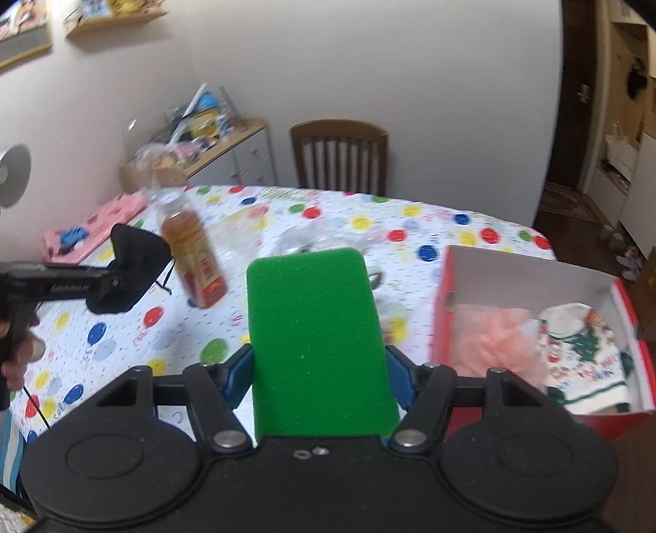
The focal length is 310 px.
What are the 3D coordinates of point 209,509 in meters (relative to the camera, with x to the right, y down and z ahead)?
(-0.018, 0.037, 0.036)

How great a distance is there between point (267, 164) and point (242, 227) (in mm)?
864

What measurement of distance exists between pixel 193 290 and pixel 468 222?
54.0 cm

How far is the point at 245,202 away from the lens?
727 millimetres

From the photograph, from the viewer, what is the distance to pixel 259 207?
0.67 metres

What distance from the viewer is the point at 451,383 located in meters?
0.08

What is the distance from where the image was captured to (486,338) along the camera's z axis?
0.912ft

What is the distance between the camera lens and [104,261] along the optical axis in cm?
60.9

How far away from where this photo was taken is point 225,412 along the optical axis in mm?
67

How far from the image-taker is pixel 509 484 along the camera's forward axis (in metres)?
0.04

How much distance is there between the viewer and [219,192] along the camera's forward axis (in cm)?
79.5

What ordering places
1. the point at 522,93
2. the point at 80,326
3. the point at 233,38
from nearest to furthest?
the point at 80,326, the point at 522,93, the point at 233,38

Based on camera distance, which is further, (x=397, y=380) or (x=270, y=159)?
(x=270, y=159)

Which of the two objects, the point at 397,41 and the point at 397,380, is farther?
the point at 397,41

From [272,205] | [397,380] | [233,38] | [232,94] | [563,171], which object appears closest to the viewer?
[397,380]

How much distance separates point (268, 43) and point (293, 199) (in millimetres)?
889

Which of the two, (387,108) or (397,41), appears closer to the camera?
(397,41)

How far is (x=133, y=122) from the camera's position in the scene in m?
0.84

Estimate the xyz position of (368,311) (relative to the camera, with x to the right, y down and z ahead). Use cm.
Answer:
(2.2, 1.5, 14.4)

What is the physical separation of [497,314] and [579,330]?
0.651 feet

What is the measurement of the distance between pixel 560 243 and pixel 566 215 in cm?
52.6

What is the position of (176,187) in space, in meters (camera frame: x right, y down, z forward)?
(-0.473, -0.301, 0.881)

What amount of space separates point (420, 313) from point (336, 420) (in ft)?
1.09
